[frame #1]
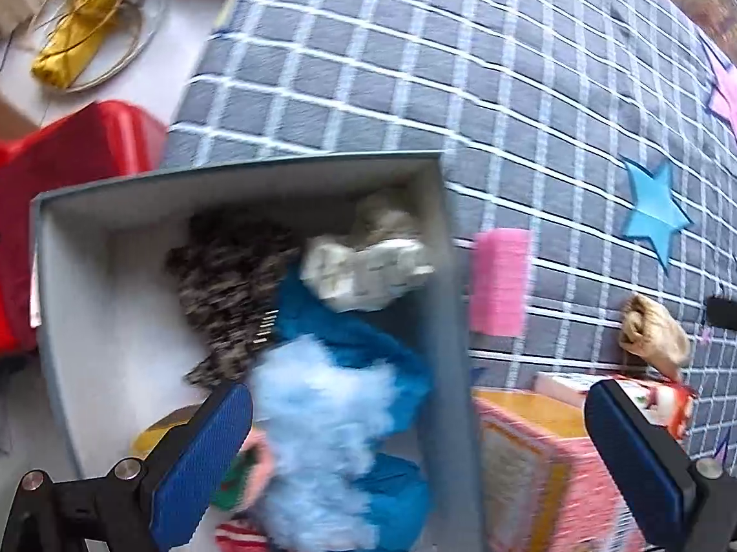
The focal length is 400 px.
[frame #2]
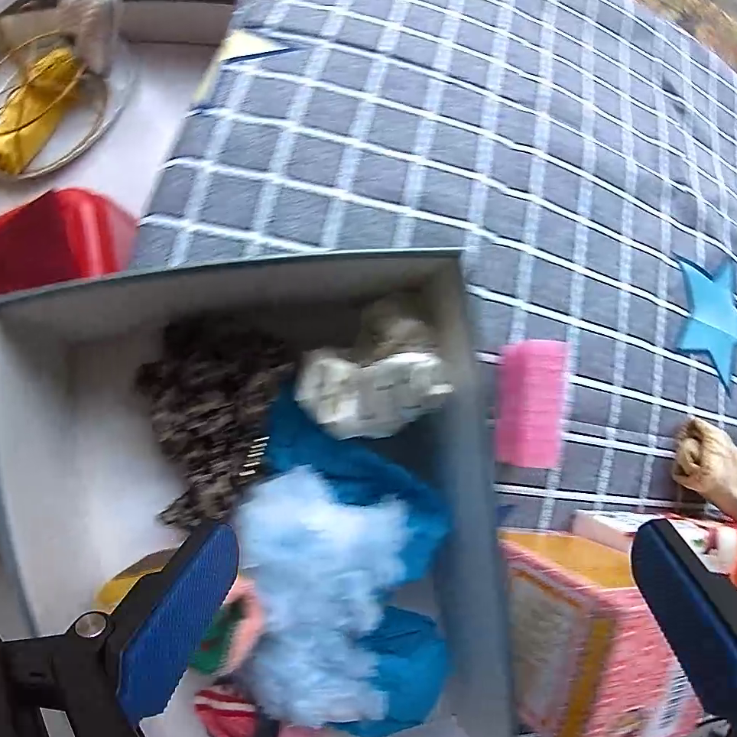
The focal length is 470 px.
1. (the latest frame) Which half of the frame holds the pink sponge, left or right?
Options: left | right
right
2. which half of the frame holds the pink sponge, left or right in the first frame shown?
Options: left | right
right
